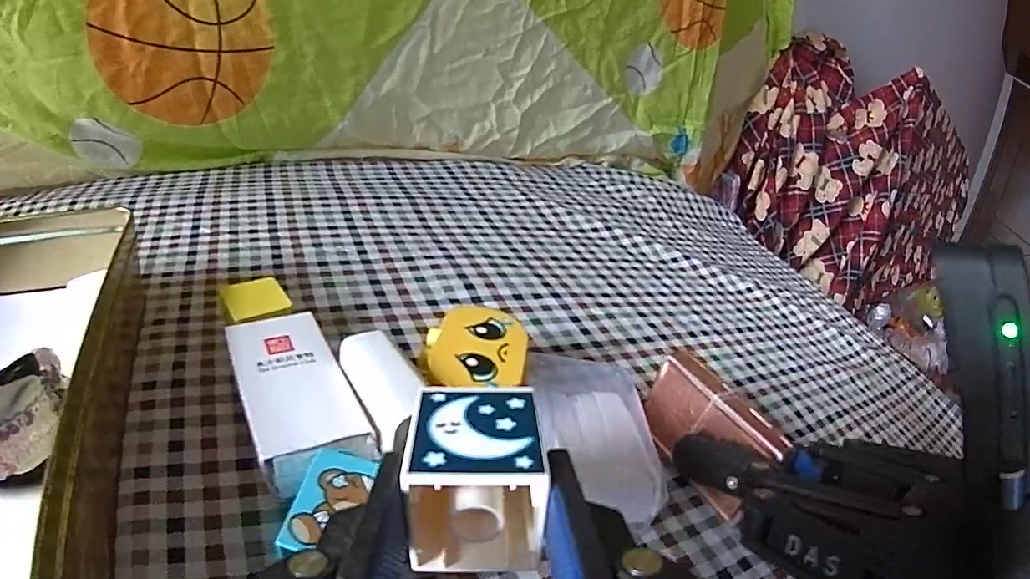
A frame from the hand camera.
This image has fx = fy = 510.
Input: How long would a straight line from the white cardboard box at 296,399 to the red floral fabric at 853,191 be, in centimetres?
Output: 88.1 centimetres
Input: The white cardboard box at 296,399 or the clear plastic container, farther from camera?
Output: The clear plastic container
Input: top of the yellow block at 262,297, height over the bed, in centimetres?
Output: 2.3 centimetres
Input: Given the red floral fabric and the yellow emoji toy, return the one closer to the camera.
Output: The yellow emoji toy
